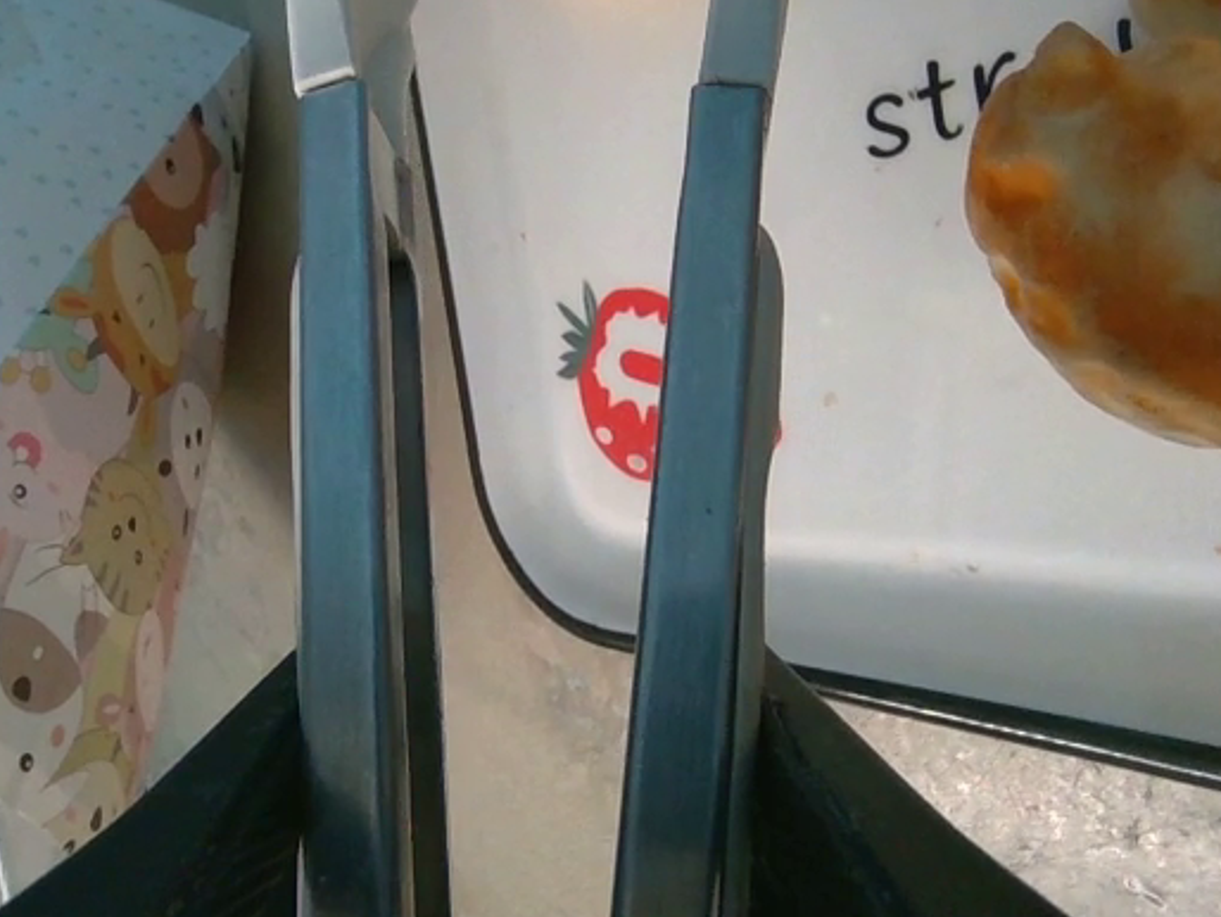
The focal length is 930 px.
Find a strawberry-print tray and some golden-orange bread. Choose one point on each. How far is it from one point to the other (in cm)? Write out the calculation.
Strawberry-print tray: pixel (982, 540), depth ≈ 16.1 cm
Golden-orange bread: pixel (1120, 195), depth ≈ 10.0 cm
Difference in the image plane ≈ 5.1 cm
Depth difference = 16.1 - 10.0 = 6.1 cm
Straight-line distance = √(difference in the image plane² + depth difference²) = √(5.1² + 6.1²) = 8.0 cm
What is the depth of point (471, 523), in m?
0.295
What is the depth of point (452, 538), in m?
0.304
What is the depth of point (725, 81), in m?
0.087
